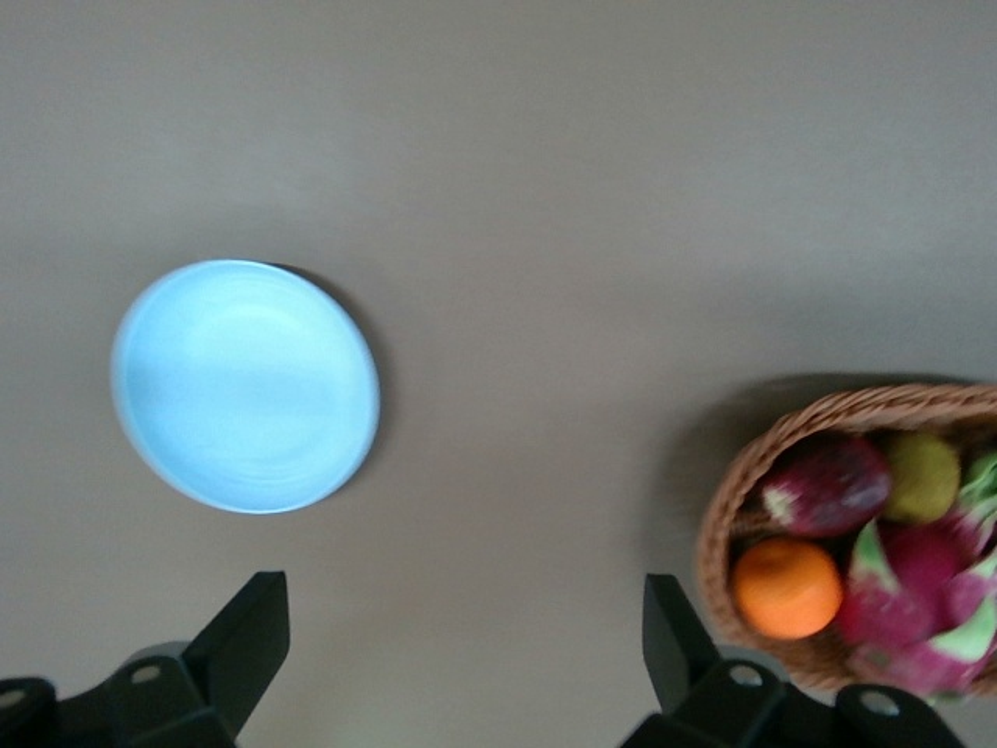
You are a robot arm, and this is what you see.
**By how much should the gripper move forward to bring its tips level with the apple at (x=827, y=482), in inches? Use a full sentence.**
Along where the gripper points, the separation between its tips and the apple at (x=827, y=482) is 9 inches.

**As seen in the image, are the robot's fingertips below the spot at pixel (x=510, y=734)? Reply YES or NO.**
NO.

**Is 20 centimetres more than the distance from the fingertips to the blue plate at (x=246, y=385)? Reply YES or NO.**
NO

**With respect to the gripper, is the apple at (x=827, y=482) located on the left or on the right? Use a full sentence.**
With the gripper as reference, the apple at (x=827, y=482) sits to the right.

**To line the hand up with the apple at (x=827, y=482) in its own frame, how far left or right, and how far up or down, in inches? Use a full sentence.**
To line the gripper up with the apple at (x=827, y=482) in its own frame, it should move 9 inches to the right and 1 inch down.

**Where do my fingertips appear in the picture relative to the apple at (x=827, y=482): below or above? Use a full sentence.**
In the picture, the fingertips are below the apple at (x=827, y=482).

